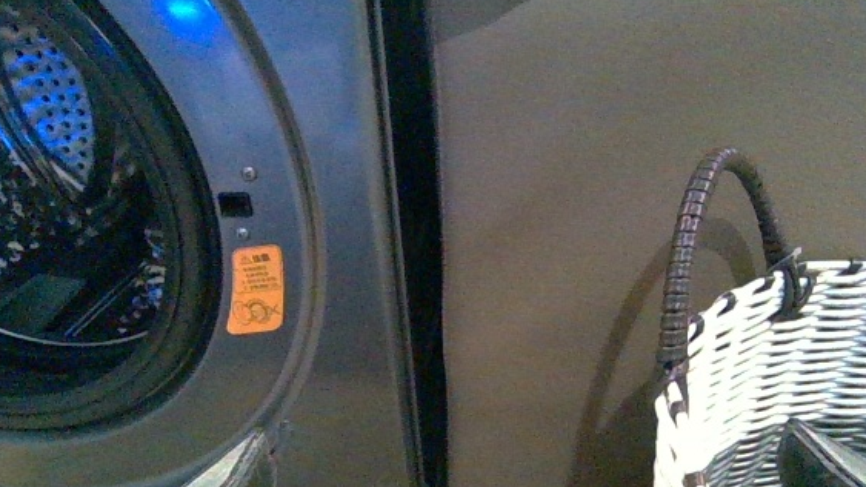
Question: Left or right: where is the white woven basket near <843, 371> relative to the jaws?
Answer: Right

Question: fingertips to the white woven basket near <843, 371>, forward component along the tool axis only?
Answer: 24.0 cm

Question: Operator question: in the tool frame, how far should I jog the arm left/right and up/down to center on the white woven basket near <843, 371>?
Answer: Right 23.6 cm; down 16.3 cm

